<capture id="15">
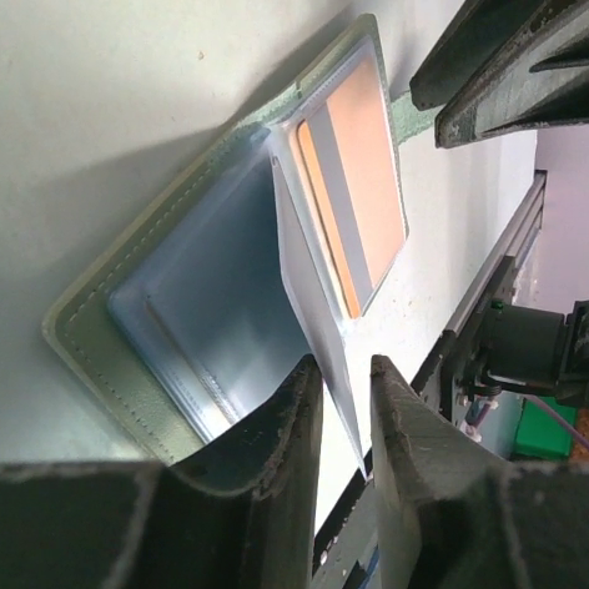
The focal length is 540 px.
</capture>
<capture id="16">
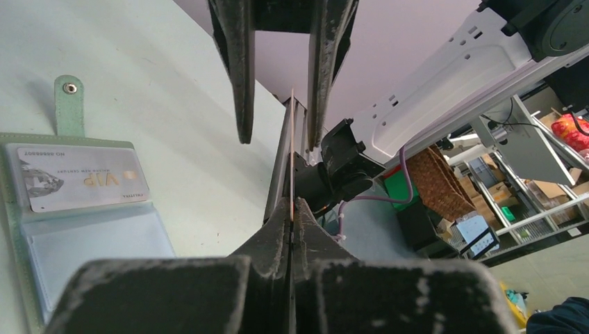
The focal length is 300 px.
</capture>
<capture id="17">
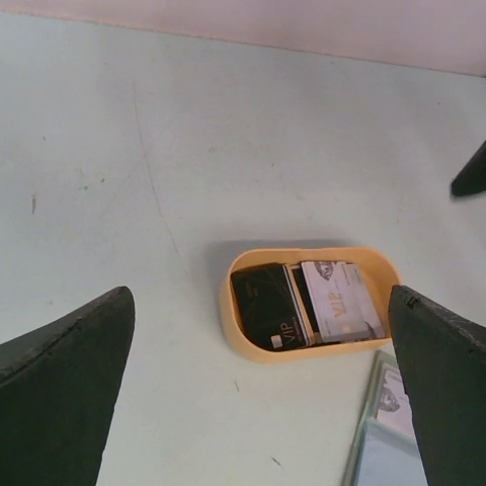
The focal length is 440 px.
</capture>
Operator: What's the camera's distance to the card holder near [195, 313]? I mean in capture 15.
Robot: 132 millimeters
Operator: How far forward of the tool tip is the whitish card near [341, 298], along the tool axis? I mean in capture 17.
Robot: 159 millimeters
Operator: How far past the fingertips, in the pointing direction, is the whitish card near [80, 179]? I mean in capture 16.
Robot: 64 millimeters
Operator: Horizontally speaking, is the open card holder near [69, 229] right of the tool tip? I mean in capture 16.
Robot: no
